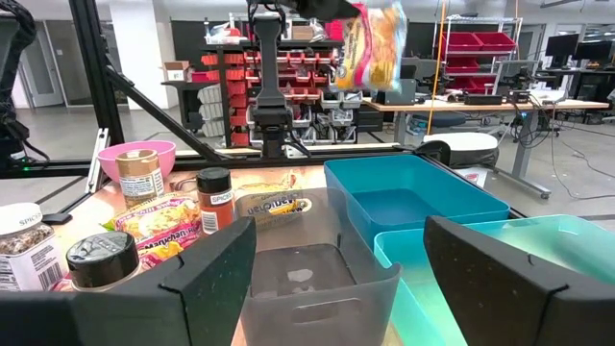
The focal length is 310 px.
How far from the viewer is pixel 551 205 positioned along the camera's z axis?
253.1 centimetres

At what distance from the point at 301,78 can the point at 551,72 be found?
465.3cm

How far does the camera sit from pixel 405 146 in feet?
2.724

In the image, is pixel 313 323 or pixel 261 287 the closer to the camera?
pixel 313 323

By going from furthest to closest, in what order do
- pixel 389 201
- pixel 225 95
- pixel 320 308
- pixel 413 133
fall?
1. pixel 413 133
2. pixel 225 95
3. pixel 389 201
4. pixel 320 308

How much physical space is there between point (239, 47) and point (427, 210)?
2.395 m

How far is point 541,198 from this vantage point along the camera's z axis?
265.5 centimetres

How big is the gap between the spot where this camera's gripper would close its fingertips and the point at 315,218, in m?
0.313

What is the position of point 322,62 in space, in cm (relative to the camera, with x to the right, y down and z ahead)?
(9.4, -82.6, 226.6)

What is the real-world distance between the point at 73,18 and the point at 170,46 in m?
5.035

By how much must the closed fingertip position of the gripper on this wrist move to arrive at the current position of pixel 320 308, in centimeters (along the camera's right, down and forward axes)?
(-0.2, 8.1, 12.4)

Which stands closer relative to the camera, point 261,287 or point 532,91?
point 261,287

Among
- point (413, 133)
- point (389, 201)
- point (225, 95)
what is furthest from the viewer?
point (413, 133)

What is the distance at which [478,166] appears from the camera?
77.74 inches

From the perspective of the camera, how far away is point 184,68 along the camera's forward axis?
183.45 inches

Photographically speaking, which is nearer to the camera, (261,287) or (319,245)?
(261,287)

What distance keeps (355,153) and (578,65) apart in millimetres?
6008

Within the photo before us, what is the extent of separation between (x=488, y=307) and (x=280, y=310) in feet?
0.581

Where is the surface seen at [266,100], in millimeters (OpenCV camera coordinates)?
(-100, -176, 721)

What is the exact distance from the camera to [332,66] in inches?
89.37

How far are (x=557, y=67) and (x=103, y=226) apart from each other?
6287 mm

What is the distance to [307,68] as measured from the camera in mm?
2329

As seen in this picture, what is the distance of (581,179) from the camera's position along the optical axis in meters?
3.041

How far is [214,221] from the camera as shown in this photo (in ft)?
1.328

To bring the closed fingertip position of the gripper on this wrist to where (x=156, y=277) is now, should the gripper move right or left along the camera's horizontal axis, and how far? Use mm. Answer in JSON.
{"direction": "left", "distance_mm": 42}

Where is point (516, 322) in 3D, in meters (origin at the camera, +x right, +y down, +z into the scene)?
(0.044, 0.031, 0.065)

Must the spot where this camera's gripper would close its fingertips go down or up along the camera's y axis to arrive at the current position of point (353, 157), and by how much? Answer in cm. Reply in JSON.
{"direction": "up", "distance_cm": 6.6}
